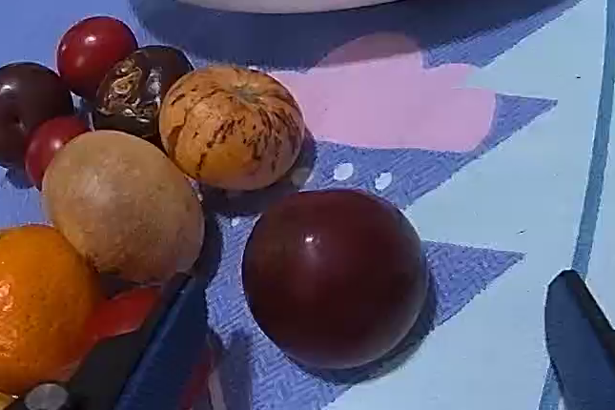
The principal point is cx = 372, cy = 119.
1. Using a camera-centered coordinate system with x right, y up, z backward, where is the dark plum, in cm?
(-0.9, -2.8, -10.9)
